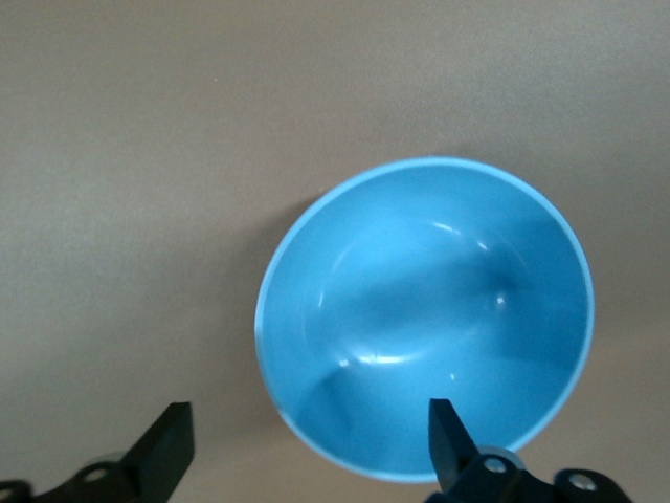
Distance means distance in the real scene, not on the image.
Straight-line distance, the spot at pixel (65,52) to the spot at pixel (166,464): 17.8 cm.
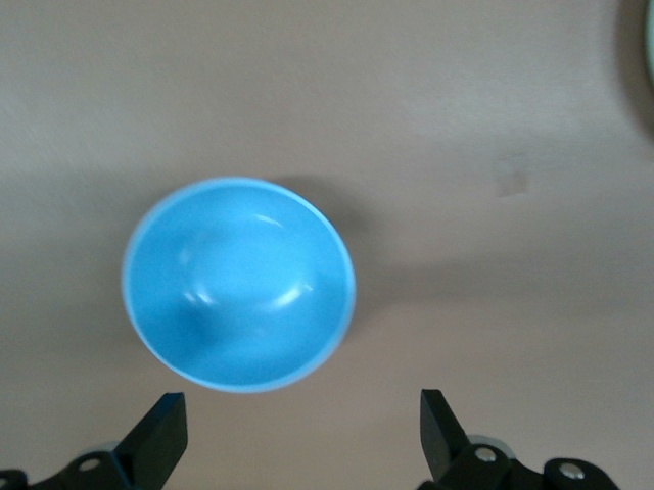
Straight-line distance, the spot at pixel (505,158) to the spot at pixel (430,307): 12.3 cm.
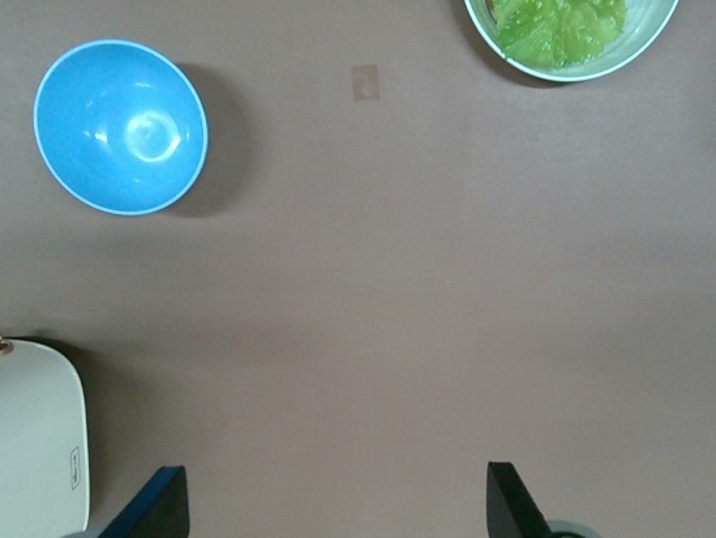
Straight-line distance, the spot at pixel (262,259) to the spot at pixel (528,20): 31.3 cm.
